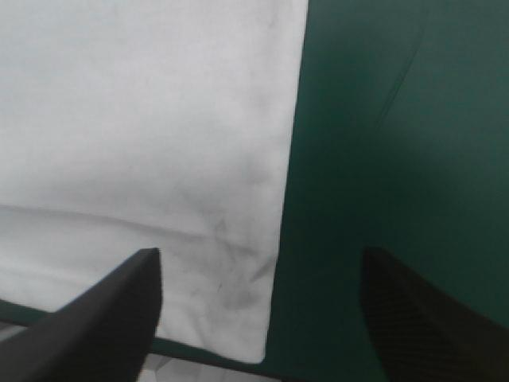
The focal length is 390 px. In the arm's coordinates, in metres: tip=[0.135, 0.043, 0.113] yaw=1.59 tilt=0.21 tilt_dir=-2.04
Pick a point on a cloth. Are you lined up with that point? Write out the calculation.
Cloth: pixel (147, 111)
Going straight down, the gripper lands at: (274, 228)
Error right in the image ≈ -0.052 m
Error up in the image ≈ 0.045 m
Image right, in the arm's axes = (cos(yaw), sin(yaw)) = (cos(1.59), sin(1.59)) = (-0.019, 1.000)
Image up, in the arm's axes = (-sin(yaw), cos(yaw)) = (-1.000, -0.019)
Move = error right × image right + error up × image up = -0.052 × (-0.019, 1.000) + 0.045 × (-1.000, -0.019) = (-0.044, -0.053) m
New position = tip + move = (0.135, 0.043) + (-0.044, -0.053) = (0.091, -0.010) m
Distance to move = √((-0.044)² + (-0.053)²) = 0.069 m
Lined up (within 0.02 m)? 0.069 ≥ 0.02, so no
